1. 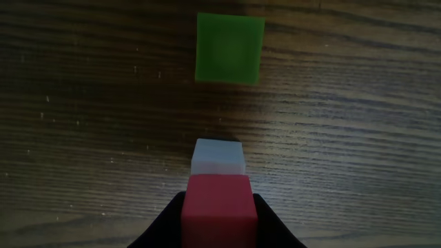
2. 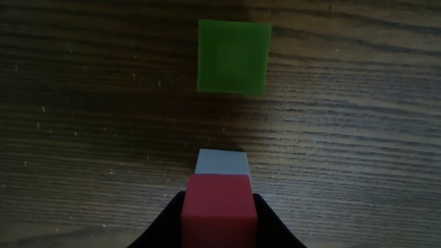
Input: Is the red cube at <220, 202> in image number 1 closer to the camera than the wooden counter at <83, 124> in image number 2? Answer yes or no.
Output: Yes.
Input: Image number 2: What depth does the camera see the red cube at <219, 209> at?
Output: 7.7 cm.
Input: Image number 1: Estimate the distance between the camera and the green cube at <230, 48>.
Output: 8.8 cm.
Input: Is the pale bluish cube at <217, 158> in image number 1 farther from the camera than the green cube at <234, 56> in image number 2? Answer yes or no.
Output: Yes.
